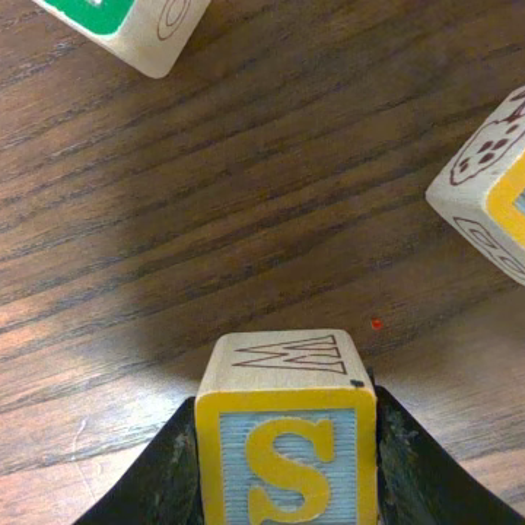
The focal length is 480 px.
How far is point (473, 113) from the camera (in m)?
0.098
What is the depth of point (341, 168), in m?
0.100
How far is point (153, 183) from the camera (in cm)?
10.1
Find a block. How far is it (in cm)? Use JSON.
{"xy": [286, 395], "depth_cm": 7.6}
